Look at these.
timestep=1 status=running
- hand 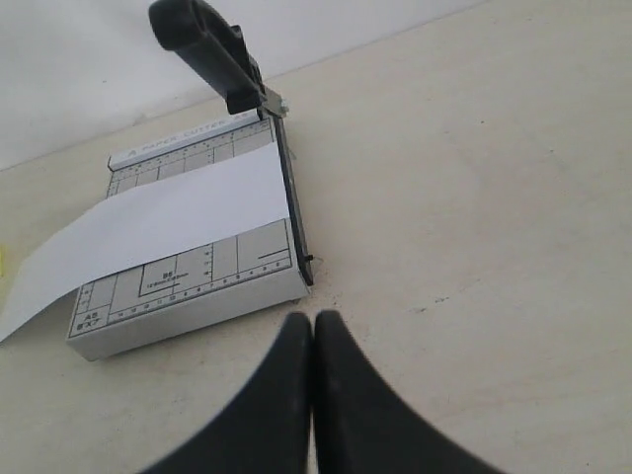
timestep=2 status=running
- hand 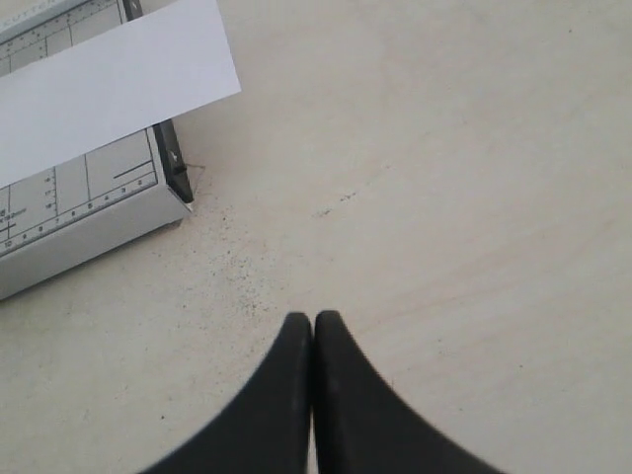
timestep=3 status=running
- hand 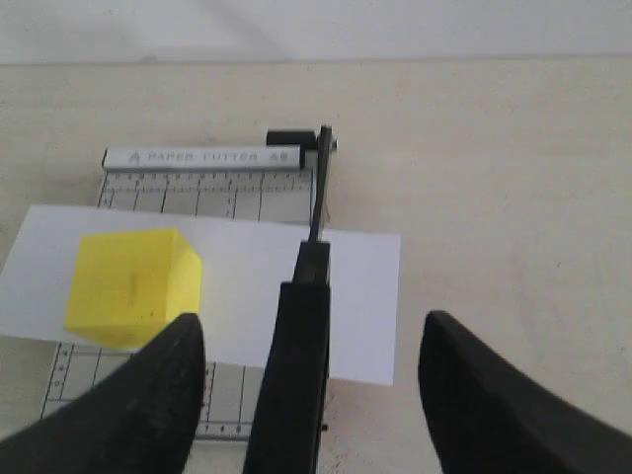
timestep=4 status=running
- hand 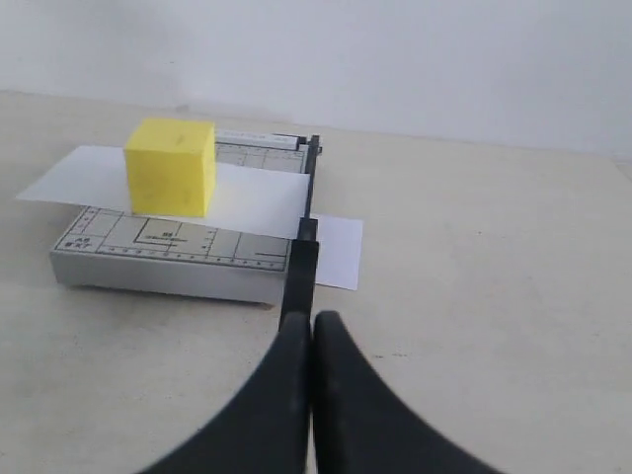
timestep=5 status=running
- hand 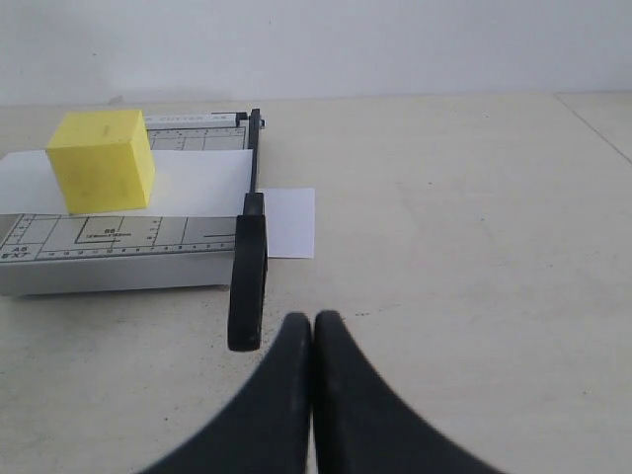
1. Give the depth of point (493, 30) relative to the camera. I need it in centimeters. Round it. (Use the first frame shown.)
~54 cm
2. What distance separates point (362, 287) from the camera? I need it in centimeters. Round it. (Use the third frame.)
~34 cm
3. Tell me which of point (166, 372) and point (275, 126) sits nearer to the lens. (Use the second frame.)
point (166, 372)
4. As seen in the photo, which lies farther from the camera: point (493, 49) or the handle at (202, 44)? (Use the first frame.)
point (493, 49)
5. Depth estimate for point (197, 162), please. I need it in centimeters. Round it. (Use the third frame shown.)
~39 cm
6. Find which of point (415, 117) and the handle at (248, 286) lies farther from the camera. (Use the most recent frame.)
point (415, 117)
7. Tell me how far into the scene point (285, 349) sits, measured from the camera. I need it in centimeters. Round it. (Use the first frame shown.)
~10 cm
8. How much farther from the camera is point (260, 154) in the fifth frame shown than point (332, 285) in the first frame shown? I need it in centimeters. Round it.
18 cm
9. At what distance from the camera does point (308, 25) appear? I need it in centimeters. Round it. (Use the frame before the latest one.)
~61 cm
